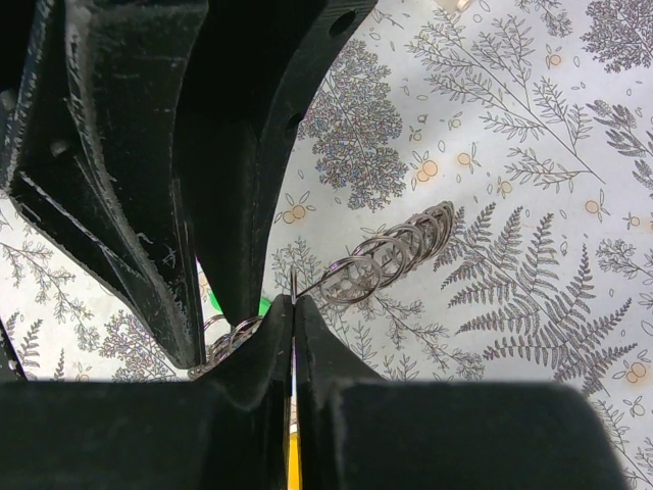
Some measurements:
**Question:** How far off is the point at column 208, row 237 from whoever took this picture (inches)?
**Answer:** Approx. 6.0 inches

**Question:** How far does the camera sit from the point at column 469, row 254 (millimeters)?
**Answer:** Approx. 302 millimeters

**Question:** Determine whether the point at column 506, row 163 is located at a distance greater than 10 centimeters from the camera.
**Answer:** Yes

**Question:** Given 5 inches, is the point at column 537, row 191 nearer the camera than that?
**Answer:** No

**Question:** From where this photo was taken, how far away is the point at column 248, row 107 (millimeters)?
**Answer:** Approx. 116 millimeters

